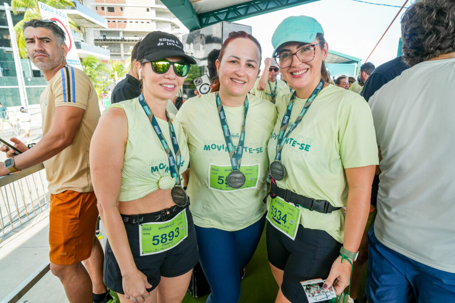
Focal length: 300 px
The race bib @ (225, 171) or the black baseball cap @ (161, 47), farther from camera?
A. the race bib
B. the black baseball cap
A
How long is the race bib @ (225, 171) in reality?
A. 18.6cm
B. 31.1cm
A
Looking at this picture, how long is the shirt sleeve @ (357, 135)?
A. 9.6cm
B. 2.3cm
C. 19.4cm
D. 4.7cm
C
Roughly how long would you say the eyeglasses @ (300, 54) is?
A. 7.5cm
B. 16.0cm
C. 34.5cm
D. 74.2cm
B
In this picture, how far from the camera is the teal baseball cap @ (296, 31)?
A. 93.1cm
B. 55.8cm
C. 155.4cm
A
